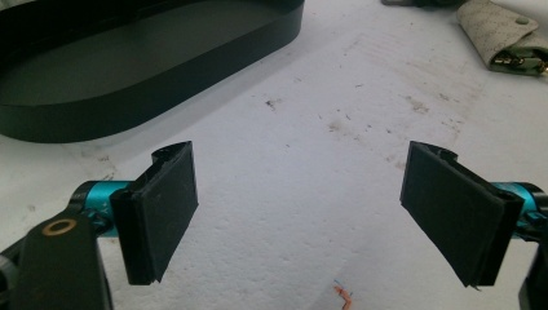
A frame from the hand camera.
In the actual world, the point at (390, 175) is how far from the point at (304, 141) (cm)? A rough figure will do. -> 6 centimeters
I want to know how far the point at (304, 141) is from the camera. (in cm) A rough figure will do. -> 19 centimeters
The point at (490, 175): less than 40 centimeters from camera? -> yep
